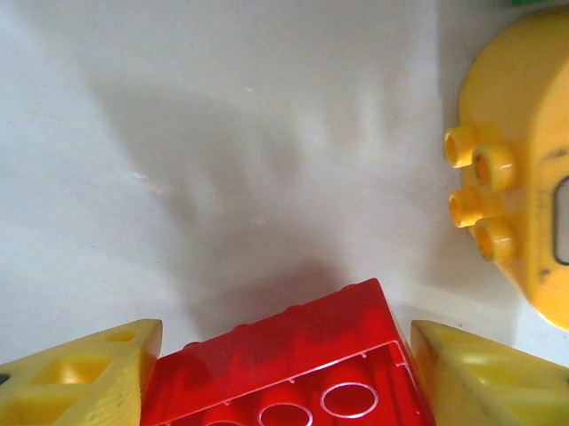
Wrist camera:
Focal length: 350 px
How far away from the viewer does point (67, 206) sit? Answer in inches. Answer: Roughly 4.0 inches from the viewpoint.
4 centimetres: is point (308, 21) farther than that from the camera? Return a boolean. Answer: True
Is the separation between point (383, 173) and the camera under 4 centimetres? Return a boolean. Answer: False
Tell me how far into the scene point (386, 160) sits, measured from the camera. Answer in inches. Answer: Its depth is about 3.6 inches.
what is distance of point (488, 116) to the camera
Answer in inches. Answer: 2.7 inches.
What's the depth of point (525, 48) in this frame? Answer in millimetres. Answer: 63 millimetres or so.
